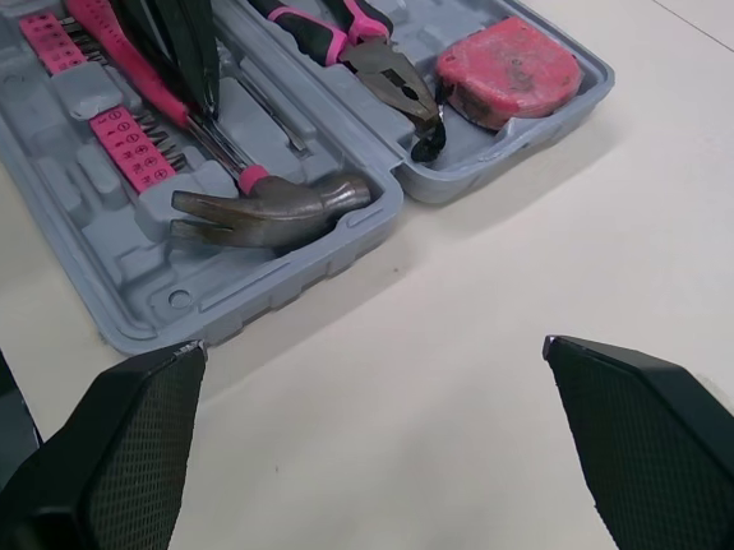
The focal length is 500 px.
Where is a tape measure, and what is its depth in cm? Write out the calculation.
Location: (508, 72)
Edge pixels: (450, 103), (565, 48)
Size in pixels = sqrt((565 - 450)^2 + (103 - 48)^2) = 127 px
Physical size: about 6.1 cm
Distance = focal length * physical size / size in pixels = 500 * 6.1 / 127 = 24.0 cm
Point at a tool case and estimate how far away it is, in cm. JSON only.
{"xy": [289, 277], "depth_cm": 17.6}
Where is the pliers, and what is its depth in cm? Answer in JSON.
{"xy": [364, 50], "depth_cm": 23.9}
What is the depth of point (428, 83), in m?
0.237
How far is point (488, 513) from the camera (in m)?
0.155
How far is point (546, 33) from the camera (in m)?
0.247
